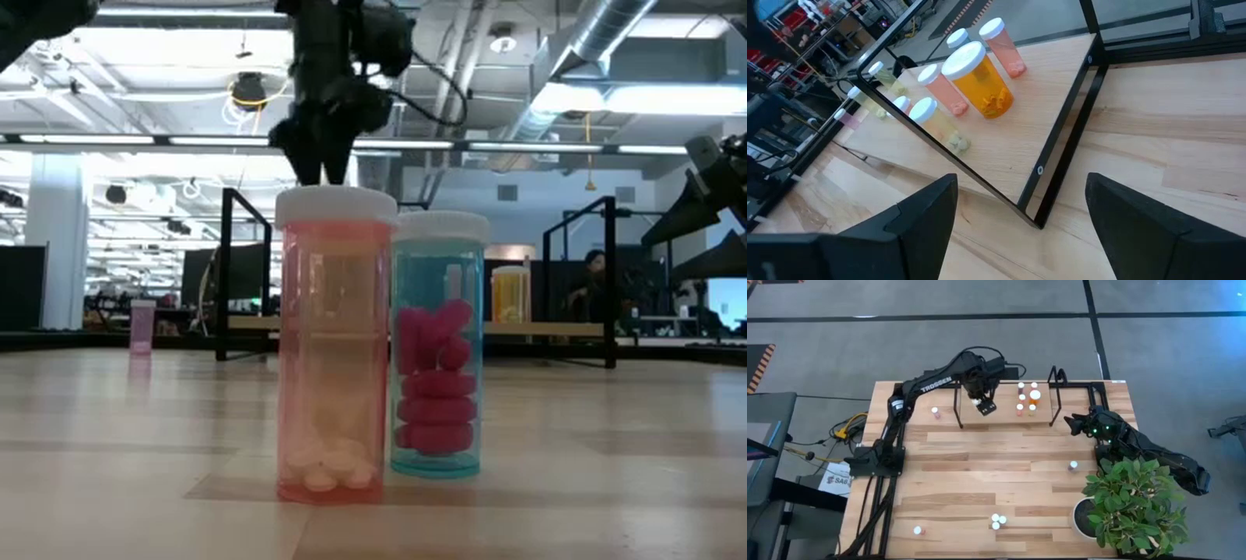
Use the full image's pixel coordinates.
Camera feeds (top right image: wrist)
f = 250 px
whats the distance gripper tips -> the orange bottle at (x=978, y=80)
140 mm
